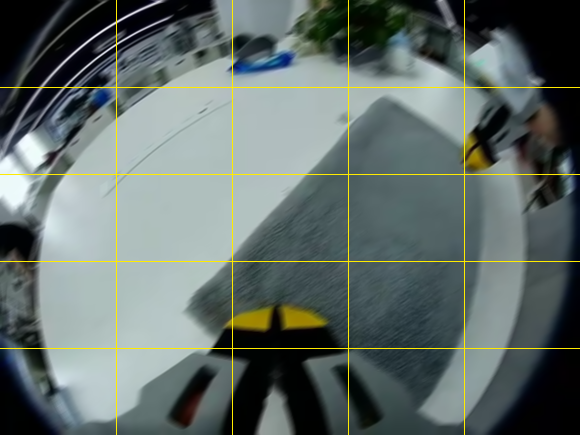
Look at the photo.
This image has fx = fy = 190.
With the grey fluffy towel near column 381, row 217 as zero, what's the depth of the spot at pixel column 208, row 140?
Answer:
Close to 9.9 centimeters.
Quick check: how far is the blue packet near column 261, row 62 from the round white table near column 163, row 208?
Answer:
Straight line: 46.1 centimeters.
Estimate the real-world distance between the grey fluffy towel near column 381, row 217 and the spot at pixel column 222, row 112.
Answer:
~29.2 centimeters
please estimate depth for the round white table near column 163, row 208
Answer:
Around 18.5 centimeters.
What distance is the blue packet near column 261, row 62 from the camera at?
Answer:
Somewhere near 38.1 centimeters.
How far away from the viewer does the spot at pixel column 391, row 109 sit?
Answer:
Approximately 22.2 centimeters.
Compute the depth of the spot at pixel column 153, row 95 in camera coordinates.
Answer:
50.0 centimeters from the camera.
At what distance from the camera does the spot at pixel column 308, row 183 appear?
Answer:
Roughly 16.6 centimeters from the viewpoint.
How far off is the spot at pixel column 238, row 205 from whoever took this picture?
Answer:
Its depth is about 17.5 centimeters.
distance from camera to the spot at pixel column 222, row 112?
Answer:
It's about 27.8 centimeters away.
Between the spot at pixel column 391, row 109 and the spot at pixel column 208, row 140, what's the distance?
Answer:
Looks like 27.6 centimeters.
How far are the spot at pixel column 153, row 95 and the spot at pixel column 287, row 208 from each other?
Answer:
Close to 78.4 centimeters.
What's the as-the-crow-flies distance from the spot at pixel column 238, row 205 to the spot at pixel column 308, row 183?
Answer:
Somewhere around 6.7 centimeters.
